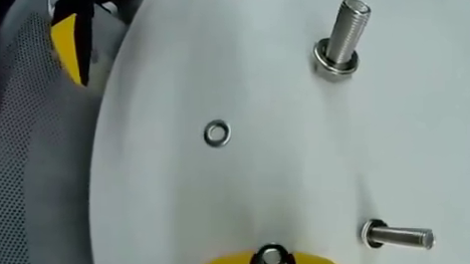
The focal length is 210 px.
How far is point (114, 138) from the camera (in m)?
0.15
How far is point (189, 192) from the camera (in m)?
0.13
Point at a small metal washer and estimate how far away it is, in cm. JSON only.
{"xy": [214, 142], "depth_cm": 14.2}
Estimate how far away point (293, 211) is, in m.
0.13
